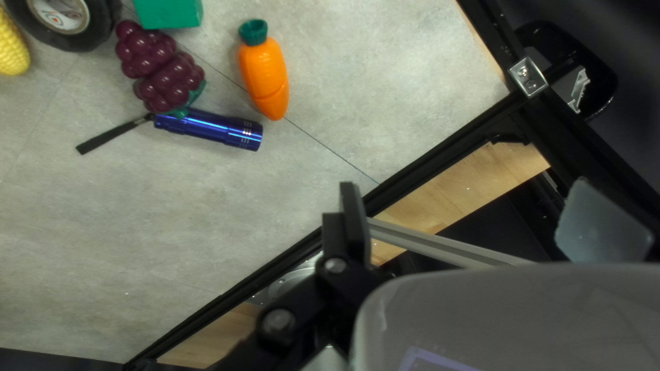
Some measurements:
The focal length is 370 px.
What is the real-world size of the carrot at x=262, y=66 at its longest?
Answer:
I make the carrot at x=262, y=66 about 7.8 cm.
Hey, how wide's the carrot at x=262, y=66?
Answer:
I'd say 3.2 cm.
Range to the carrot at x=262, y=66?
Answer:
That's 26.7 cm.
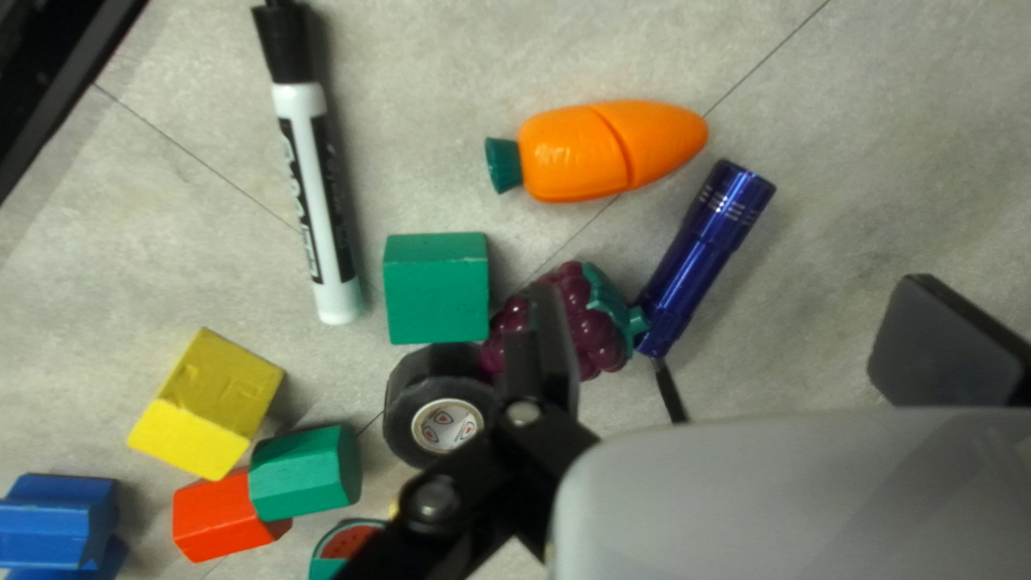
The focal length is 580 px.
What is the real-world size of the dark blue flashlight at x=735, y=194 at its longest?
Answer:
I make the dark blue flashlight at x=735, y=194 about 8.6 cm.
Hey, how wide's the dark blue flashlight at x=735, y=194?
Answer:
I'd say 2.2 cm.
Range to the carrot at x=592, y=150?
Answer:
That's 19.4 cm.
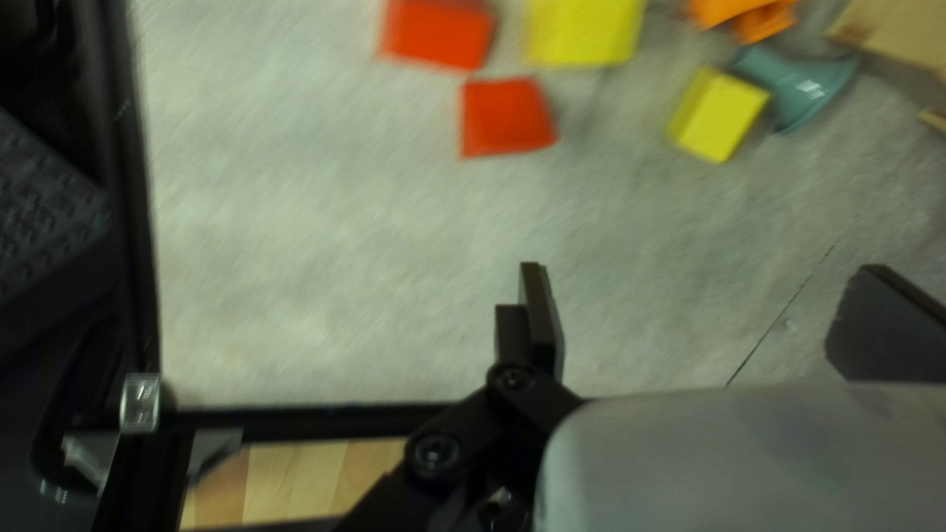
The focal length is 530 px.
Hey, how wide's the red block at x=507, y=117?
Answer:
I'd say 4.3 cm.
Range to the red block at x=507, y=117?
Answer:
That's 25.5 cm.
